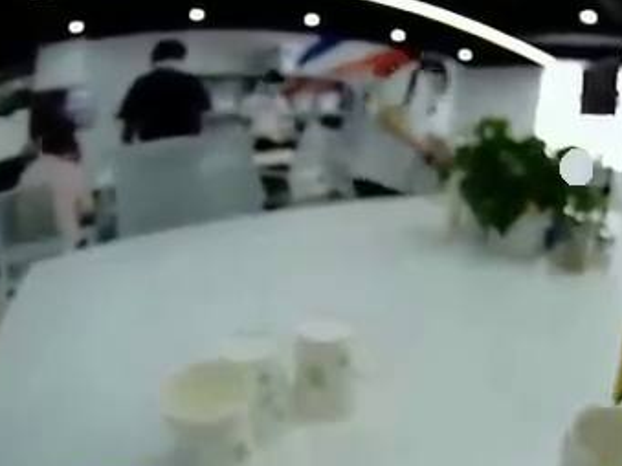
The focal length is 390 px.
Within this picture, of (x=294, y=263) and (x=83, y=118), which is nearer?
(x=294, y=263)

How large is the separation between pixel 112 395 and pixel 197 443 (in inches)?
7.72

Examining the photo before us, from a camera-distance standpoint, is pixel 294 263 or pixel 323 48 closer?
pixel 294 263

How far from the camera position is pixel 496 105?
5.732 meters

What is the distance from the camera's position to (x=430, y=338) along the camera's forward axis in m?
0.465

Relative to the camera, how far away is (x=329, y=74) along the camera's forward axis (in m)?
5.265

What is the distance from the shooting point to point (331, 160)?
9.581ft

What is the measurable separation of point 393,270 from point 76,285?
0.640 meters

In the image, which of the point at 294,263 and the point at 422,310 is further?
the point at 294,263

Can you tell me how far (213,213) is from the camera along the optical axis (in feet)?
3.815

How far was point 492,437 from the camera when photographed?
0.288 metres

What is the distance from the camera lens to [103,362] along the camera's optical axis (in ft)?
1.420

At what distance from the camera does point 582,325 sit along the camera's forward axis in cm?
47.9

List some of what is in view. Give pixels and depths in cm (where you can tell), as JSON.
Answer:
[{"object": "white table", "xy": [410, 285], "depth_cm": 63.7}, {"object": "potted plant", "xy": [510, 177], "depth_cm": 70.8}, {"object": "single paper cup", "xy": [602, 461]}]

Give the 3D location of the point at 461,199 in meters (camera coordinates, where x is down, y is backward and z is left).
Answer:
(-0.089, -0.876, -0.349)

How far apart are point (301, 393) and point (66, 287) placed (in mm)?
621

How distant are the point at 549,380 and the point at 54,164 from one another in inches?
88.03

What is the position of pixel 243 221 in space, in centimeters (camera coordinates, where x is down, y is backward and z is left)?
(-3.8, -110.9, 19.3)
